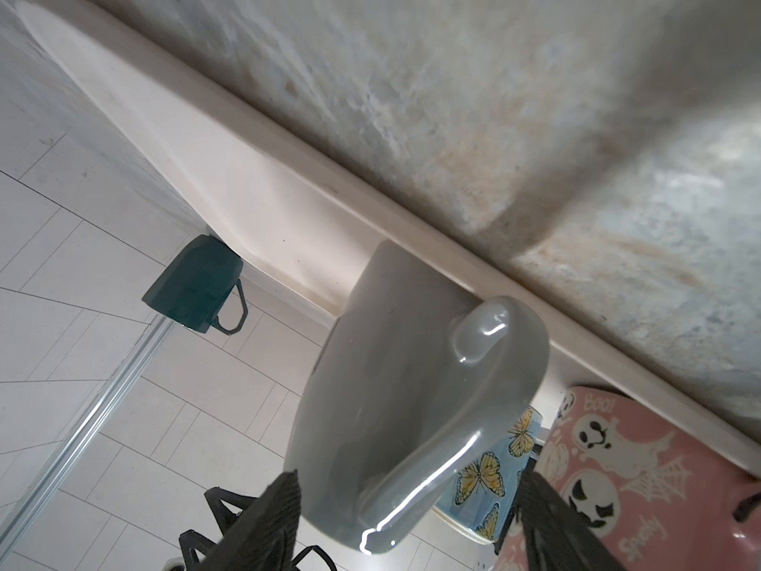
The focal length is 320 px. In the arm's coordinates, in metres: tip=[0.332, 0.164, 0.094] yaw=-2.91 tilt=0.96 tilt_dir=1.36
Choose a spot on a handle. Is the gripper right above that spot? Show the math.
Handle: at (504, 385)
Spot straight below the gripper: (476, 347)
Offset right in the image ≈ 0.008 m
Offset up in the image ≈ 0.022 m, after correcting for the viewing angle (in raw pixels, the point is below the landing spot)
Image right, in the arm's axes = (cos(yaw), sin(yaw)) = (cos(-2.91), sin(-2.91)) = (-0.973, -0.230)
Image up, in the arm's axes = (-sin(yaw), cos(yaw)) = (0.230, -0.973)
Move = offset right × image right + offset up × image up = 0.008 × (-0.973, -0.230) + 0.022 × (0.230, -0.973) = (-0.003, -0.023) m
Goal = tip + move = (0.332, 0.164) + (-0.003, -0.023) = (0.329, 0.141) m
Length of the move = √((-0.003)² + (-0.023)²) = 0.023 m
Lined up (within 0.02 m)? 0.023 ≥ 0.02, so no
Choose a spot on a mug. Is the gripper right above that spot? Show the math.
Mug: at (676, 510)
Spot straight below the gripper: (476, 347)
Offset right in the image ≈ 0.096 m
Offset up in the image ≈ -0.031 m
Image right, in the arm's axes = (cos(yaw), sin(yaw)) = (cos(-2.91), sin(-2.91)) = (-0.973, -0.230)
Image up, in the arm's axes = (-sin(yaw), cos(yaw)) = (0.230, -0.973)
Move = offset right × image right + offset up × image up = 0.096 × (-0.973, -0.230) + (-0.031) × (0.230, -0.973) = (-0.101, 0.008) m
Goal = tip + move = (0.332, 0.164) + (-0.101, 0.008) = (0.231, 0.172) m
Length of the move = √((-0.101)² + 0.008²) = 0.101 m
Lined up (within 0.02 m)? 0.101 ≥ 0.02, so no
